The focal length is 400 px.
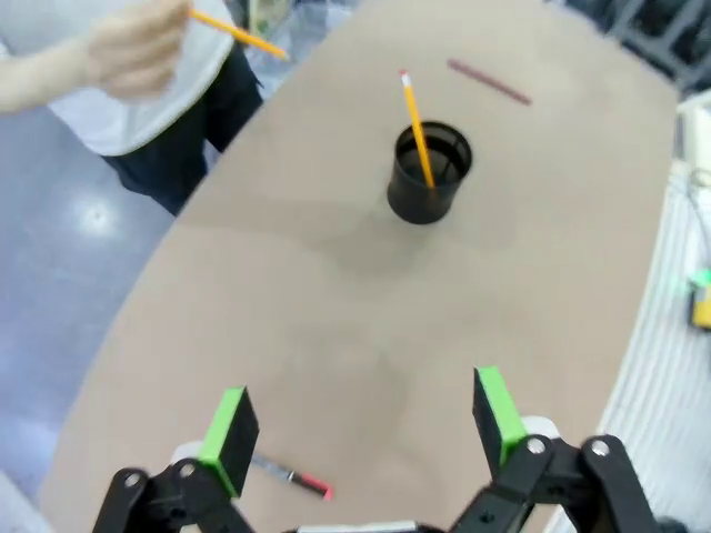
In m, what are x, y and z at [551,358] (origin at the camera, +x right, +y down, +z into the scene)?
(0.235, 0.103, 0.446)

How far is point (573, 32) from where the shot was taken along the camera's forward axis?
0.58 metres

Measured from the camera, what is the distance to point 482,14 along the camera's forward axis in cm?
58.3

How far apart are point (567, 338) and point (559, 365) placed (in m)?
0.04

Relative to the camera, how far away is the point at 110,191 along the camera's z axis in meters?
1.52

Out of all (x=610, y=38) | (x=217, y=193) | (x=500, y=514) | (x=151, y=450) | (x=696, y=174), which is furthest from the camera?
(x=610, y=38)

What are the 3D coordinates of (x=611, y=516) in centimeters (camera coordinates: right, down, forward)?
(5.7, 5.5, 6.6)

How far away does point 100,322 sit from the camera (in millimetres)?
1394

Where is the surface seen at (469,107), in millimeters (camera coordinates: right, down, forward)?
(159, -238, 529)

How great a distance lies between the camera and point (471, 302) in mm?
462

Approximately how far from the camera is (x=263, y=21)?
151.0cm

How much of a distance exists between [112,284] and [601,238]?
1632mm

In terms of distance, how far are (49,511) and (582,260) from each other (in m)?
0.83

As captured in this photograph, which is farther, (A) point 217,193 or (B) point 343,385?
(A) point 217,193

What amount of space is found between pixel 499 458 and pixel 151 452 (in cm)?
45.7

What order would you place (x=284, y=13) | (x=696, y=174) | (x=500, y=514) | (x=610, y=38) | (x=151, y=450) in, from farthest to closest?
(x=610, y=38) > (x=284, y=13) > (x=696, y=174) > (x=151, y=450) > (x=500, y=514)

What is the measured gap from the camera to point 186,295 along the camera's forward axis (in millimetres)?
460

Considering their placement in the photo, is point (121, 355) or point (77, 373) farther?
point (77, 373)

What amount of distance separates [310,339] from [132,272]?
1302 mm

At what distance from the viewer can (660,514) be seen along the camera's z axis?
50.5 centimetres

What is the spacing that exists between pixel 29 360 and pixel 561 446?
79.18 inches

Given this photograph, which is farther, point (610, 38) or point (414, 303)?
point (610, 38)

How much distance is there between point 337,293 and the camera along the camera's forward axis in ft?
1.52
